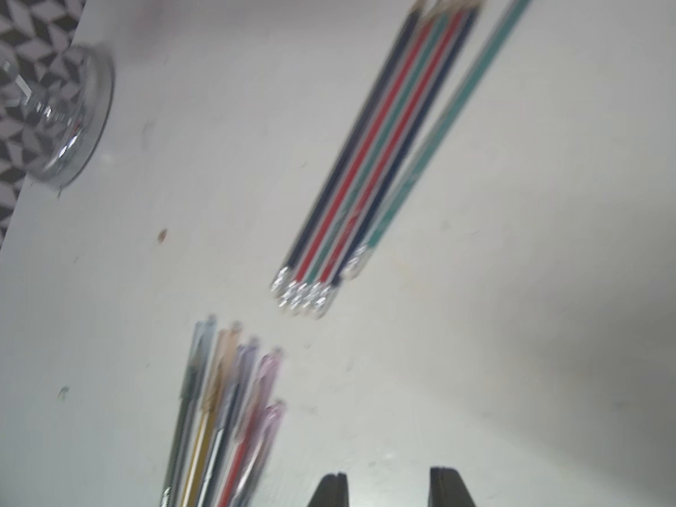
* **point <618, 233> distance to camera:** 14.4 centimeters
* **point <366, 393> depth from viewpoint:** 18.5 centimeters
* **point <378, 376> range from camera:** 18.4 centimeters
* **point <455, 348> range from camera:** 16.7 centimeters
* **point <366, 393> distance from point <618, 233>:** 12.7 centimeters
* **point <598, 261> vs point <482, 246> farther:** point <482, 246>
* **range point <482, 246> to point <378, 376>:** 7.6 centimeters
